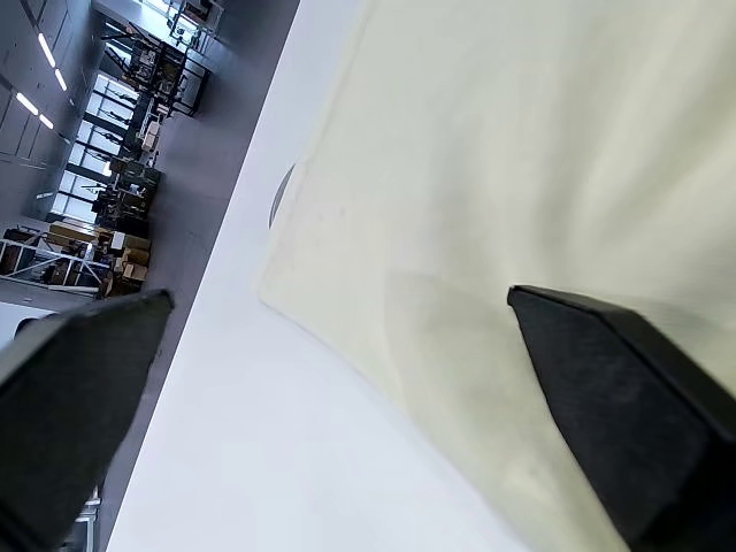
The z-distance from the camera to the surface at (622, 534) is 6.2 cm.
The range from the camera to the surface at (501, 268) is 10.4 cm.
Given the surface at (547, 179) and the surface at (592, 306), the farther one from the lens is the surface at (547, 179).
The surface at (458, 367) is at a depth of 10.6 cm.
